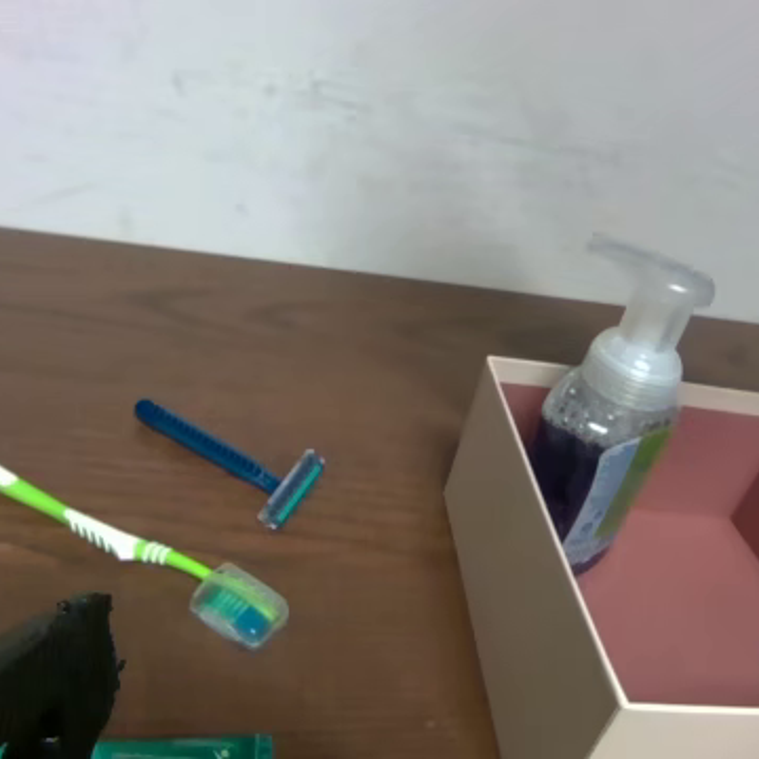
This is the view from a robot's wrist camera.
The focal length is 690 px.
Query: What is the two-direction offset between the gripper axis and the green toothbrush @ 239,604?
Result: It's 0.080m left and 0.139m down.
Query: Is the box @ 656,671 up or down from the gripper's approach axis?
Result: You'd move down.
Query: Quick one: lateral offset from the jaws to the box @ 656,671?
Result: 0.107m right, approximately.
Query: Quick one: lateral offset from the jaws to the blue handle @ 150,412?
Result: 0.156m left, approximately.
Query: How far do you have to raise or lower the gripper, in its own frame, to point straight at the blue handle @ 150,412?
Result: Go 0.111m down.
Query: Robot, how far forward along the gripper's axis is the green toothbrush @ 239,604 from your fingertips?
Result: 0.147m in the pointing direction.
